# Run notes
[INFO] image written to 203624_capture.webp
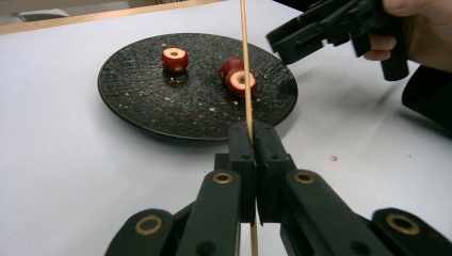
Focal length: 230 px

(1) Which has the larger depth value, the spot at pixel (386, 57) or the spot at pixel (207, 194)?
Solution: spot at pixel (386, 57)
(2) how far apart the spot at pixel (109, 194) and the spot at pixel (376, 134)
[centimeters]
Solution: 26.0
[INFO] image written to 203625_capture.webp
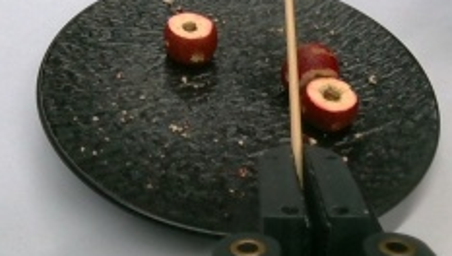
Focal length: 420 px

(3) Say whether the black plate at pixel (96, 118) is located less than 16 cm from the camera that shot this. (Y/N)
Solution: N
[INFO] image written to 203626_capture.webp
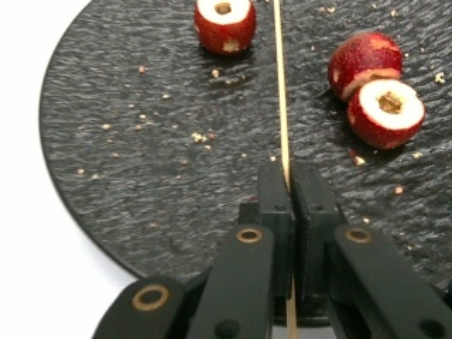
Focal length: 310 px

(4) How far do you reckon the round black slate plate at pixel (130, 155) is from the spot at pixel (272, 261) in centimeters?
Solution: 8.3
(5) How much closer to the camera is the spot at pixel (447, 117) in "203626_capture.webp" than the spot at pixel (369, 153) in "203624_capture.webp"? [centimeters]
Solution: 9.3
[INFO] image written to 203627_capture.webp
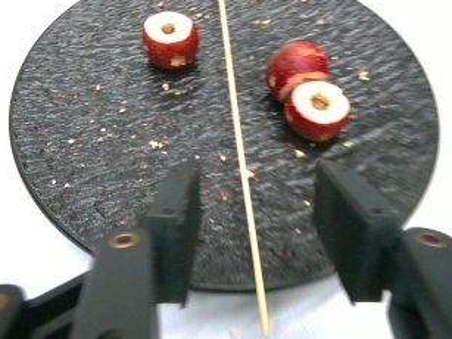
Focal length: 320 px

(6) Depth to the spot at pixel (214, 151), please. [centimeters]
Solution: 15.4
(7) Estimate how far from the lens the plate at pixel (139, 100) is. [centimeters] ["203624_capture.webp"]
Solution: 21.7
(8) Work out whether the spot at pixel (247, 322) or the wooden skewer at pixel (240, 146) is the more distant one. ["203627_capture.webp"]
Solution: wooden skewer at pixel (240, 146)
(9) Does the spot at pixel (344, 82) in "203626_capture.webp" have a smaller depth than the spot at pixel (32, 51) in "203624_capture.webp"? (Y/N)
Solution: Y
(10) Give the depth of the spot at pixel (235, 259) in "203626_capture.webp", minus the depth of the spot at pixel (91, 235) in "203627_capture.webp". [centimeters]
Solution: -5.6
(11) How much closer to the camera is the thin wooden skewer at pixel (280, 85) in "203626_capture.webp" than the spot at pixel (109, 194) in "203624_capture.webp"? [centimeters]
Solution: 2.3
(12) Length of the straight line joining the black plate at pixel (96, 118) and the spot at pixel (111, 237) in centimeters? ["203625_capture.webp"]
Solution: 5.7
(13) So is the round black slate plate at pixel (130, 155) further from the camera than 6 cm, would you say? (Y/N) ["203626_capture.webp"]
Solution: Y
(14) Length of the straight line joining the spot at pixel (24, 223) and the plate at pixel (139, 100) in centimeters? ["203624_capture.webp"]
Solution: 12.1
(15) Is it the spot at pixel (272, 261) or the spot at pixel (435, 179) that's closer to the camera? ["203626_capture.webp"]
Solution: spot at pixel (272, 261)
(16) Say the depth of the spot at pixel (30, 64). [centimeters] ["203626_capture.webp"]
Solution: 17.3
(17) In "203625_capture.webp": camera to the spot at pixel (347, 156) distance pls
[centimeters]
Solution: 20.3
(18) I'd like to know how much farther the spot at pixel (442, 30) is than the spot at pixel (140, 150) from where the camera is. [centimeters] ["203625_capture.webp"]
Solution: 12.7
